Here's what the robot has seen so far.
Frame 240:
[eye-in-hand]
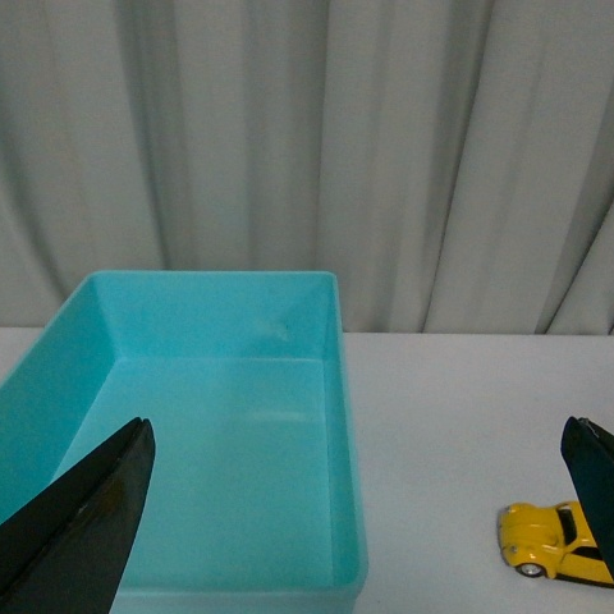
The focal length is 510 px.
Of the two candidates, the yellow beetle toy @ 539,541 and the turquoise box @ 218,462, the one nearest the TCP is the yellow beetle toy.
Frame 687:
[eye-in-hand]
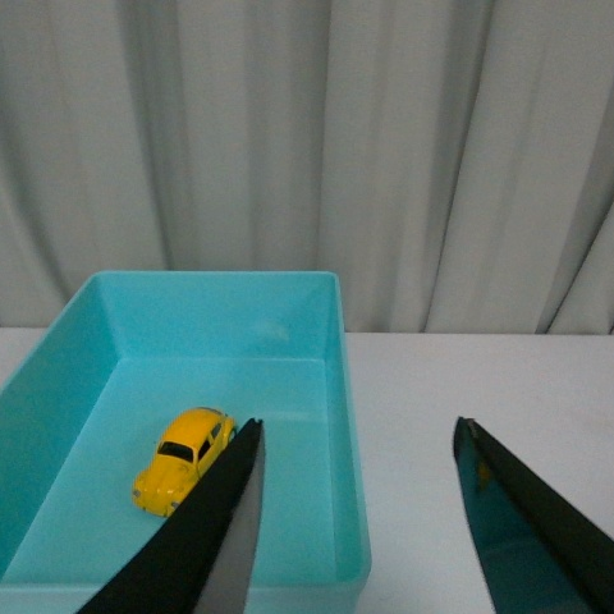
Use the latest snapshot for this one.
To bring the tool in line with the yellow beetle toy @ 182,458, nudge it left.
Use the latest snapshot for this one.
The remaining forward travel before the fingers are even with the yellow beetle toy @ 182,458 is 20.2 cm.
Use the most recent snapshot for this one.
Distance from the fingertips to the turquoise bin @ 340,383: 27.9 cm.
